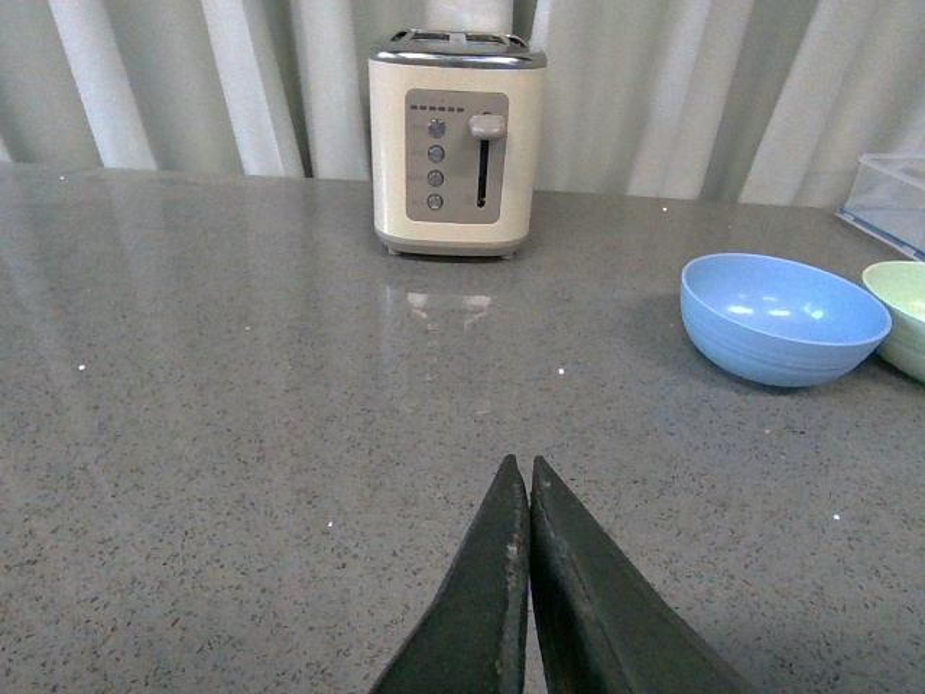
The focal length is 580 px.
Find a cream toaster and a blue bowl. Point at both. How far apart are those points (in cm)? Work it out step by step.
Cream toaster: pixel (454, 94), depth ≈ 46.1 cm
Blue bowl: pixel (778, 321), depth ≈ 44.1 cm
Difference in the image plane ≈ 30.9 cm
Depth difference = 46.1 - 44.1 = 2.0 cm
Straight-line distance = sqrt(difference in the image plane^2 + depth difference^2) = sqrt(30.9^2 + 2.0^2) = 31.0 cm
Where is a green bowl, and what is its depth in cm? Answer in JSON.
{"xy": [893, 281], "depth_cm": 46.1}
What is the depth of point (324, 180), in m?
0.79
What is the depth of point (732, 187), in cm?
78.1
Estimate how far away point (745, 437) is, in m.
0.35
